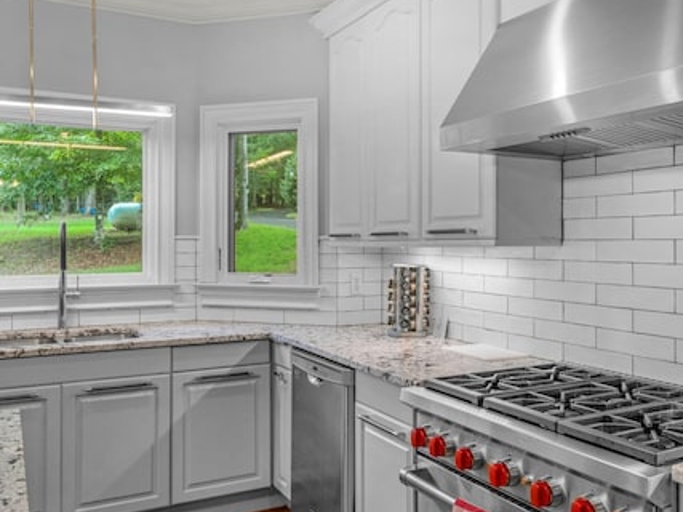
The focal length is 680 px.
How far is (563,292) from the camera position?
261cm

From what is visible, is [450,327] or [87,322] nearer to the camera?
[450,327]

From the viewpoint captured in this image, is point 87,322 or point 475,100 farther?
point 87,322

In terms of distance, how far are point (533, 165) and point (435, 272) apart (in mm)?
952

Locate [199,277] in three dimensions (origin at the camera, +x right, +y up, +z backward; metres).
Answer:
(-0.84, -0.13, -4.05)

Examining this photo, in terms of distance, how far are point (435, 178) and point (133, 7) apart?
2.24m

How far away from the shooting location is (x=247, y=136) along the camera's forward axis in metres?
4.06

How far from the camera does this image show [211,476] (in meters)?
3.42

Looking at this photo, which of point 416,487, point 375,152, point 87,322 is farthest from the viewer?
point 87,322

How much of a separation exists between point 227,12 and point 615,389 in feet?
9.98

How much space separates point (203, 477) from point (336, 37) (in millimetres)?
2364

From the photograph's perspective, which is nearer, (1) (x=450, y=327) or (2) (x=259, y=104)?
(1) (x=450, y=327)

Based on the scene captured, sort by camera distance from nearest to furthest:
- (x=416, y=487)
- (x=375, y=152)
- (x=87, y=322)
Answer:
(x=416, y=487), (x=375, y=152), (x=87, y=322)

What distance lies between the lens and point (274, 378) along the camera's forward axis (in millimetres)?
3510

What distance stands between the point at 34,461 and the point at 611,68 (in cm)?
283

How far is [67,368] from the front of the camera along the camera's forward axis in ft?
10.3

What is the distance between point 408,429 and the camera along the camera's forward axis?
2.34 m

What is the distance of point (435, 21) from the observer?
2747 millimetres

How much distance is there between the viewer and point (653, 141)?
2150 millimetres

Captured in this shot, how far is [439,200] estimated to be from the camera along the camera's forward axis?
2.75 metres

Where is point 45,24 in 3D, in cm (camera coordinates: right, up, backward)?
(-162, 126, -371)

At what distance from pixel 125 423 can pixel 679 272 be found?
2489 millimetres

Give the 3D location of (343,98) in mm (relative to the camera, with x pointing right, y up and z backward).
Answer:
(10, 818, -3493)
